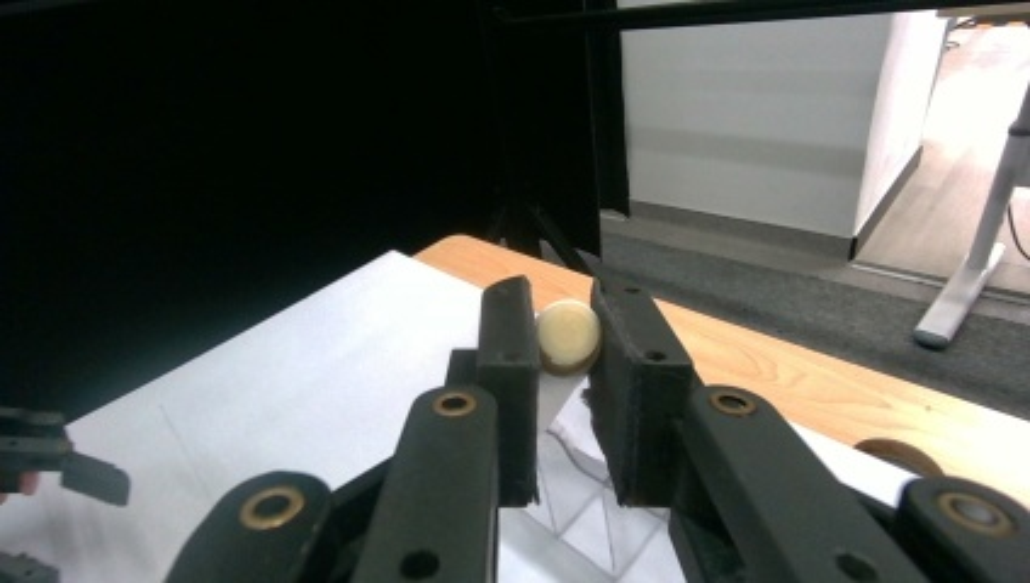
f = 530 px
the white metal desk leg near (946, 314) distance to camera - 1.250 m
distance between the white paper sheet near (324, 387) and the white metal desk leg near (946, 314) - 1.432 m
